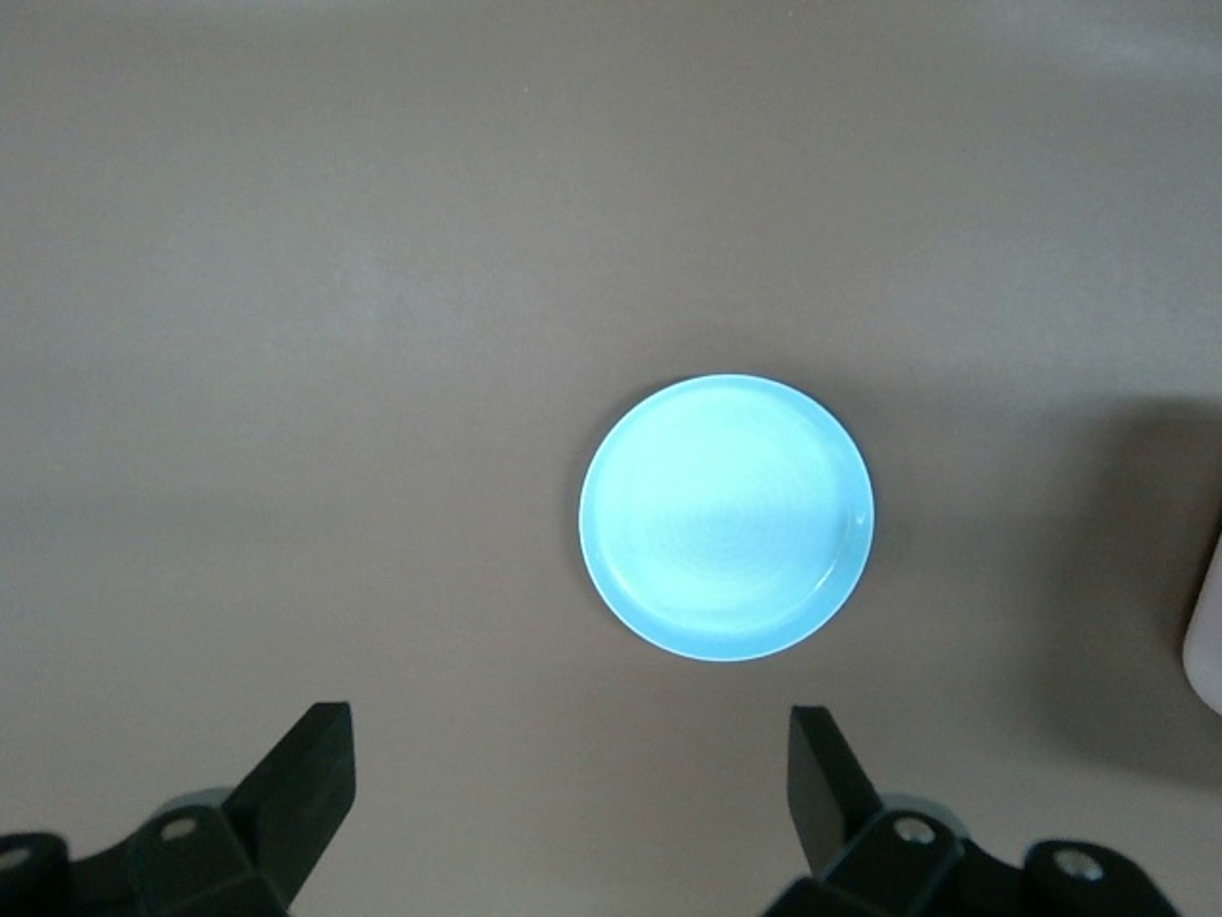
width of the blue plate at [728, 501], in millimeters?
Approximately 186 mm.
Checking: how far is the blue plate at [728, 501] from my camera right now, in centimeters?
Roughly 47.8 cm from the viewpoint.
